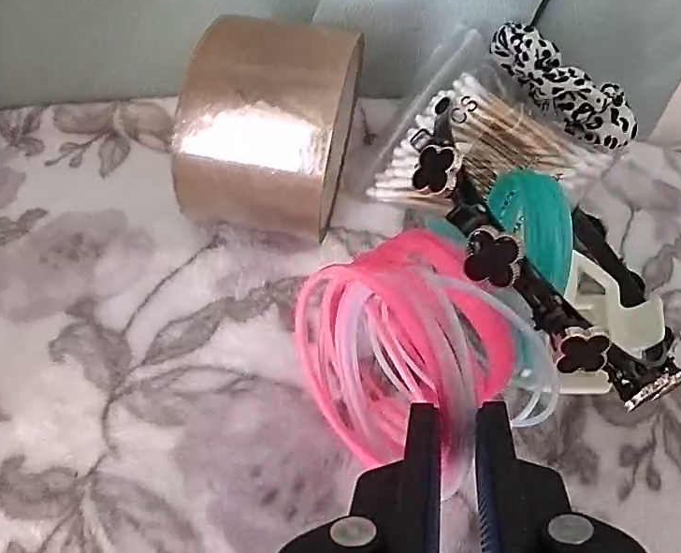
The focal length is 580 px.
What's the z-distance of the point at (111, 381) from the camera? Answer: ~7.2 in.
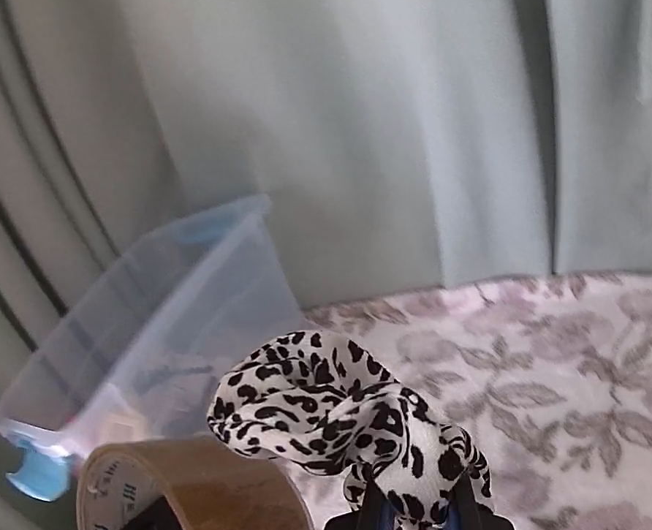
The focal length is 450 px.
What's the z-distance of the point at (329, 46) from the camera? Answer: ~13.3 in.
